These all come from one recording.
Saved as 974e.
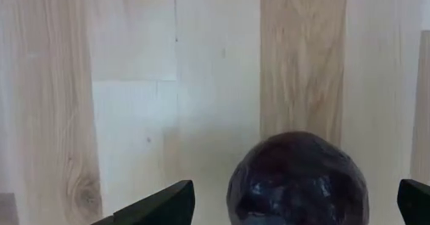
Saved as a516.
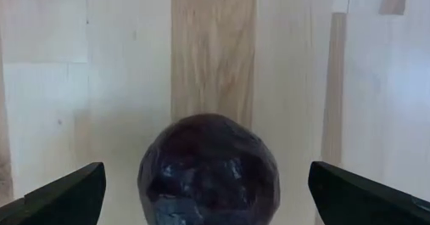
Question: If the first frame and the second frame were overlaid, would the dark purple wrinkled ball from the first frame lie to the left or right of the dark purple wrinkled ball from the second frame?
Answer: right

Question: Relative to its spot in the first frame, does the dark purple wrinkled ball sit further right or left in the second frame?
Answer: left

